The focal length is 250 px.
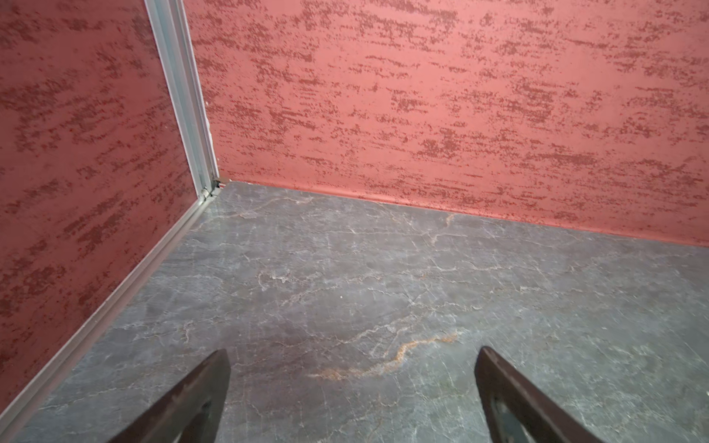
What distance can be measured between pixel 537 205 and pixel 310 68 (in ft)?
1.638

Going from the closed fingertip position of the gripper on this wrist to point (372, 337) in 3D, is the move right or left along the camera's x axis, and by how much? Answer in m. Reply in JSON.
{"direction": "right", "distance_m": 0.024}

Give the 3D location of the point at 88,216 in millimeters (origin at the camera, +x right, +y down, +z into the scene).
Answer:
(-303, -3, 287)

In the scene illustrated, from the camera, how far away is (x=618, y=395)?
26.6cm

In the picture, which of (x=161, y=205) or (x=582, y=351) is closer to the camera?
(x=582, y=351)

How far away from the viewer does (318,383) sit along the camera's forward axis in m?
0.239

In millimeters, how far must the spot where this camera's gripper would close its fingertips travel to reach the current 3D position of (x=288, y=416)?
173

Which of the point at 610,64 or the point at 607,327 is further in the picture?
the point at 610,64

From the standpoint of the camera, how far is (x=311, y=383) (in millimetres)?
238

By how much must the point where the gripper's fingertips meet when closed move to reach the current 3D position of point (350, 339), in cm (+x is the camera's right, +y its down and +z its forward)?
(-0.1, 7.2, 18.2)

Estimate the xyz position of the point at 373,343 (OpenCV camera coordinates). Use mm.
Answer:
(24, 127, 275)

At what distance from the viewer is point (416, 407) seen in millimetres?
235

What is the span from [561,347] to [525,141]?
307 millimetres

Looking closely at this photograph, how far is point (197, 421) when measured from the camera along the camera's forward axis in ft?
0.260

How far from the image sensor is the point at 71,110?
0.845ft

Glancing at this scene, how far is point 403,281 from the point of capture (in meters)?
0.346

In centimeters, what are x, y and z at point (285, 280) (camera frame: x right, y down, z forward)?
(-8.6, 7.3, 32.4)

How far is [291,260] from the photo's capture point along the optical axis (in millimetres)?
350

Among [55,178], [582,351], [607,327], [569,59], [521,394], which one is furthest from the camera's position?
[569,59]

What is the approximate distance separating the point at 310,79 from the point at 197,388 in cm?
41.5

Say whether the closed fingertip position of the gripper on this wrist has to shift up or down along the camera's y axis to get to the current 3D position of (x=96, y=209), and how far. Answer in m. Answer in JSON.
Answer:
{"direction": "up", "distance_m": 0.062}

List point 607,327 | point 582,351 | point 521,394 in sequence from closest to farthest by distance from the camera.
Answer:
point 521,394
point 582,351
point 607,327

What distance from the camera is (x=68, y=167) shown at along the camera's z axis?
0.261m

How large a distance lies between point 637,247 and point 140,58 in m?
0.885

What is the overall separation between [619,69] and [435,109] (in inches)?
10.33

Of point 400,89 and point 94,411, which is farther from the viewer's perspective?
point 400,89

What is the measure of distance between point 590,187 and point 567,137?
5.06 inches
